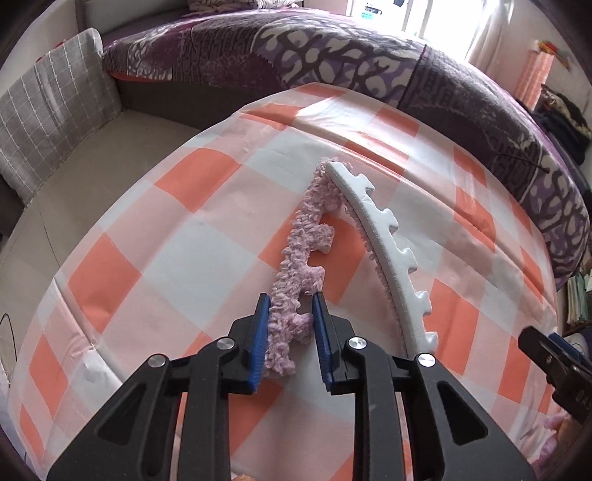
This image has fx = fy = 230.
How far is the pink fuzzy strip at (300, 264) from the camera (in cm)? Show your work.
Actual size ≈ 2.4 cm
Opposite edges: (283, 261), (324, 270)
Size in pixels = sqrt((324 - 283)^2 + (270 - 261)^2) = 42 px
Depth = focal length * actual size / size in pixels = 230 * 2.4 / 42 = 13.1 cm
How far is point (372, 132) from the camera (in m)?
0.206
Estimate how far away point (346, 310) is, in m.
0.126
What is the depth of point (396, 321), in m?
0.116
